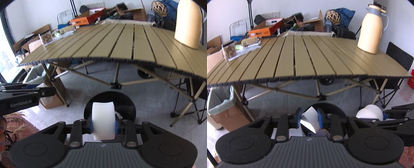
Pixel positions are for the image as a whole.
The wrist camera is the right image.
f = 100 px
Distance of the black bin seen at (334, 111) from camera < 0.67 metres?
yes

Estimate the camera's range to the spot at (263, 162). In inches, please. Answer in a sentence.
From the viewpoint of this photo, the spot at (263, 162) is 1.4 inches away.

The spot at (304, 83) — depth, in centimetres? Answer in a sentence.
The spot at (304, 83) lies at roughly 102.5 centimetres from the camera.

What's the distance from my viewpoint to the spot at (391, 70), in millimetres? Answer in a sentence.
In this image, the depth of the spot at (391, 70) is roughly 350 millimetres.

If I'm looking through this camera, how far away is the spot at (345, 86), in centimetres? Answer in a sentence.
In camera coordinates, the spot at (345, 86) has a depth of 101.3 centimetres.

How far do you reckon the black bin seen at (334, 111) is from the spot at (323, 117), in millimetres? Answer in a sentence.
The direct distance between the black bin seen at (334, 111) and the spot at (323, 117) works out to 409 millimetres.

